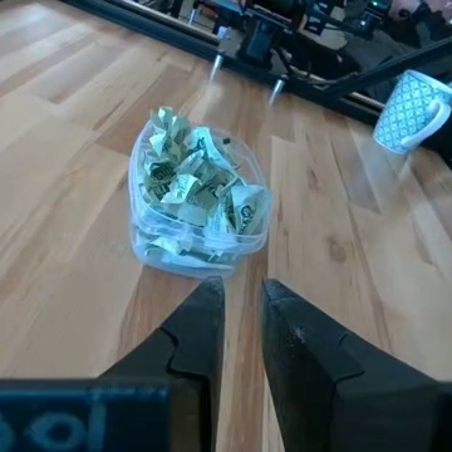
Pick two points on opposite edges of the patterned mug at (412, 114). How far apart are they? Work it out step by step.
True span ≈ 8.4 cm
Opposite edges: (388, 102), (438, 128)
Apparent span = √((438 - 388)² + (128 - 102)²) = 56 px
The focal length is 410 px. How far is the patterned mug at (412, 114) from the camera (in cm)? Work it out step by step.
Distance from the camera = focal length · true span / apparent span = 410 · 8.4 / 56 = 61.5 cm
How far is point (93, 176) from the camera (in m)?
0.326
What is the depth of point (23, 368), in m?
0.192
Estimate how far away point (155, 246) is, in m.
0.259
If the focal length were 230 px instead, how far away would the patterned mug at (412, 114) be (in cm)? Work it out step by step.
Distance from the camera = focal length · true span / apparent span = 230 · 8.4 / 56 = 34.5 cm
